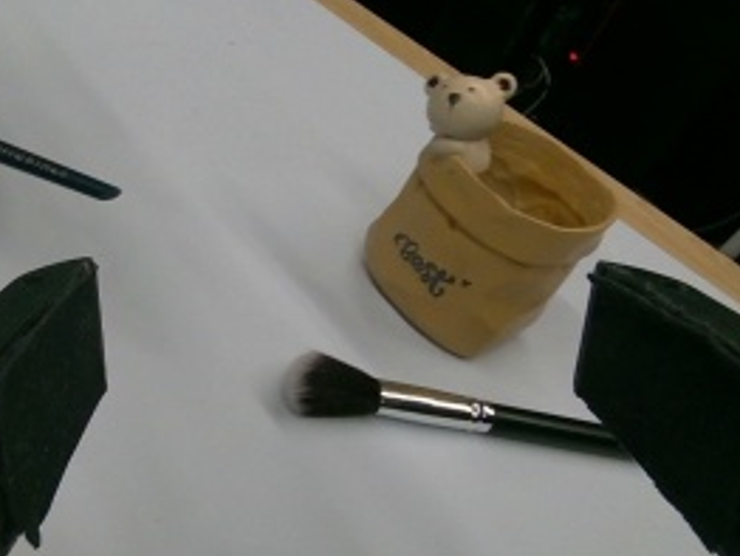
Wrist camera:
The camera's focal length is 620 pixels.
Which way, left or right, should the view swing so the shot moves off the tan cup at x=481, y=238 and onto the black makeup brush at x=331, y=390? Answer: left
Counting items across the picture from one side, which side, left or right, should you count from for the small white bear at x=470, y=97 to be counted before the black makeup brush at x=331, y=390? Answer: right
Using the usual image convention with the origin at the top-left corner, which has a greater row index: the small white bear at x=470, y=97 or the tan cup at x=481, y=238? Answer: the tan cup
